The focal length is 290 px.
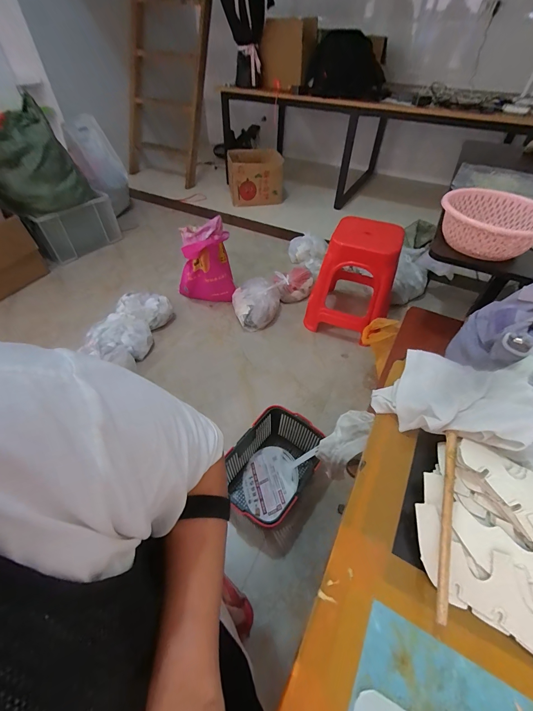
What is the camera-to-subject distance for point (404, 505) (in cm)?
31.8

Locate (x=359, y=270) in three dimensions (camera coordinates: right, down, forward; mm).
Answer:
(583, -534, 1832)

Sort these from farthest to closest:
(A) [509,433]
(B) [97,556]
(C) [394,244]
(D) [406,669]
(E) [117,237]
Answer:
(E) [117,237] → (C) [394,244] → (A) [509,433] → (D) [406,669] → (B) [97,556]

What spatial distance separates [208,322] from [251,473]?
85.0 cm

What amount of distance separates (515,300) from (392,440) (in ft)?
1.49

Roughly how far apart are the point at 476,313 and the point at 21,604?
2.691 ft

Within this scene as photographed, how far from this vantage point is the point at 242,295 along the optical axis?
5.097 feet

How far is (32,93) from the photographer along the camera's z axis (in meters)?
1.80

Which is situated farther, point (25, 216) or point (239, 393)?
point (25, 216)

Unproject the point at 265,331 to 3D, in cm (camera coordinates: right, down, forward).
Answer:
(-0.6, -12.7, 157.2)

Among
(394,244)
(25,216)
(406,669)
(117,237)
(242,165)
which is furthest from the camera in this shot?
(242,165)

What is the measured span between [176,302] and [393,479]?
5.218 ft

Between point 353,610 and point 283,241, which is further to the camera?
point 283,241

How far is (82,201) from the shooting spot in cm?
191.3

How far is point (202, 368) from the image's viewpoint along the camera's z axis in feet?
4.59

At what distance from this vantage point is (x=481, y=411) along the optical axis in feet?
1.09

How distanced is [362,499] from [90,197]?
233.1 cm

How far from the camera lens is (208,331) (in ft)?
5.08

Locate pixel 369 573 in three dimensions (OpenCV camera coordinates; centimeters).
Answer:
(9.8, 20.6, 27.5)

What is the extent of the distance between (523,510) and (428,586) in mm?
112

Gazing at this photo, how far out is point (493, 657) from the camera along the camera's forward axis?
0.24m

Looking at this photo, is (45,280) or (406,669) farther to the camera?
(45,280)

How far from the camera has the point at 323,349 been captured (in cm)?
145.9
